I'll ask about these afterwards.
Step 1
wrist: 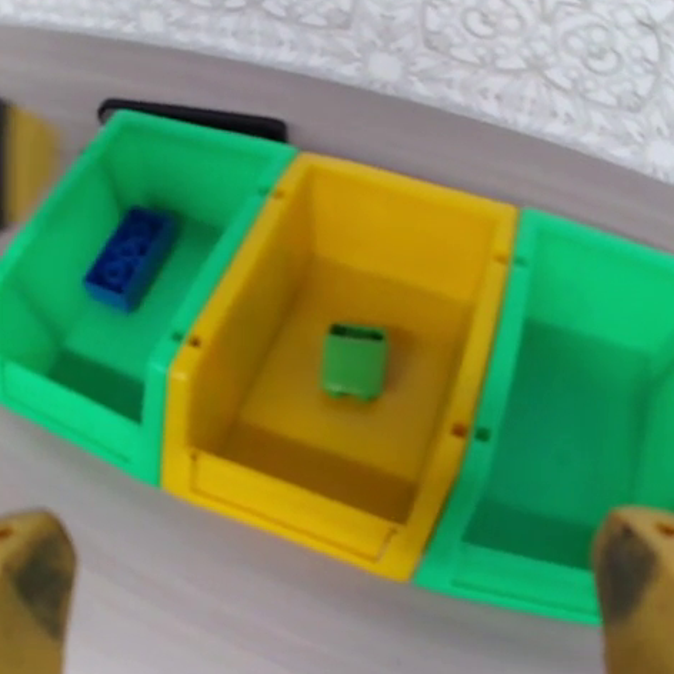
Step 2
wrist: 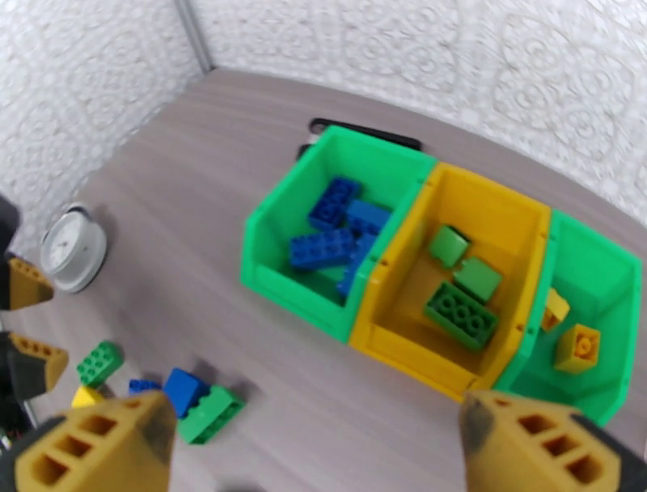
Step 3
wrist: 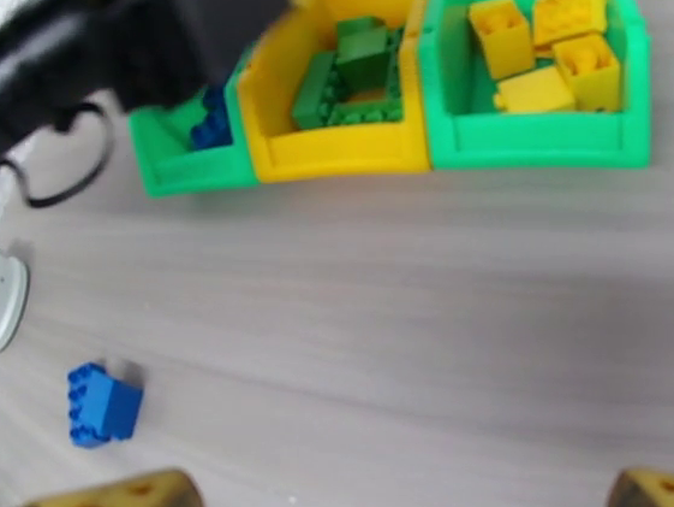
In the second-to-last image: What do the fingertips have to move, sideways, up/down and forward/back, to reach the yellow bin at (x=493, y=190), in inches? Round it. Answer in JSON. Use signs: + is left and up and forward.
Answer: {"left_in": -6, "up_in": 0, "forward_in": 8}
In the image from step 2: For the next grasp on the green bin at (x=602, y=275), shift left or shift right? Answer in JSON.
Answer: {"result": "right"}
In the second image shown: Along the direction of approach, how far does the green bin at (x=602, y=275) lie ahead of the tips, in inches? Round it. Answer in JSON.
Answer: {"result_in": 6}
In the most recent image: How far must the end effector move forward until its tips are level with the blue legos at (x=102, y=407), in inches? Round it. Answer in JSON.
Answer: {"result_in": 6}
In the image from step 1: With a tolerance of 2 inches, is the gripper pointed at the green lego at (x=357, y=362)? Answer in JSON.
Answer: {"result": false}
